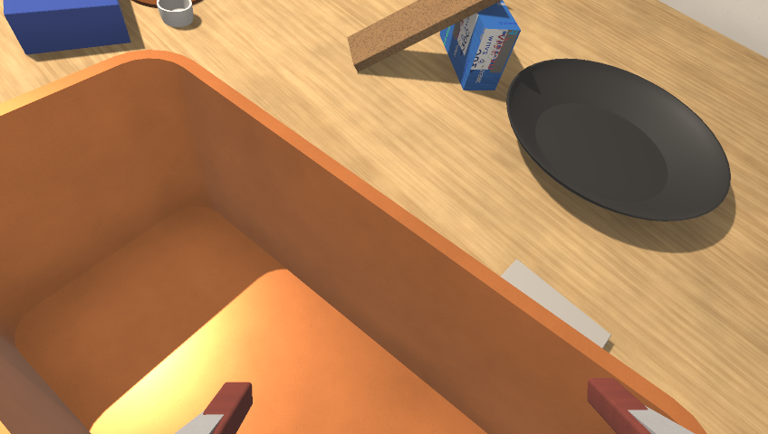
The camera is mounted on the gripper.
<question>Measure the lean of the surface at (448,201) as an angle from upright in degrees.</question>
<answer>90</answer>
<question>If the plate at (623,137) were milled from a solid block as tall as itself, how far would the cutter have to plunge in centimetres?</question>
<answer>2.8</answer>
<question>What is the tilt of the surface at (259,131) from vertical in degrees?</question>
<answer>0</answer>
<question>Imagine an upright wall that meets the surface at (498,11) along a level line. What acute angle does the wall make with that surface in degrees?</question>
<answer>90</answer>
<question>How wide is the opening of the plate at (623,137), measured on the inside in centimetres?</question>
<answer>21.7</answer>
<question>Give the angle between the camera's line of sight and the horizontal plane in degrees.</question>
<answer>53</answer>
